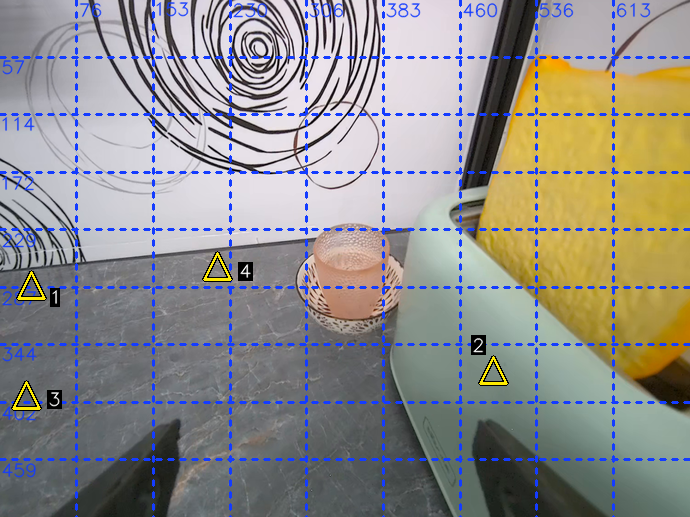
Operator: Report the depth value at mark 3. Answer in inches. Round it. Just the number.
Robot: 11
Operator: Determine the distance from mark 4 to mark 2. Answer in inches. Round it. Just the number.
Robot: 15
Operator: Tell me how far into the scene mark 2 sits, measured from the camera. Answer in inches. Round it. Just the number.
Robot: 6
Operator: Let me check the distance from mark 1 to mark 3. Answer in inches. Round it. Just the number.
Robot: 8
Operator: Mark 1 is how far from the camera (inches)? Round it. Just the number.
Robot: 16
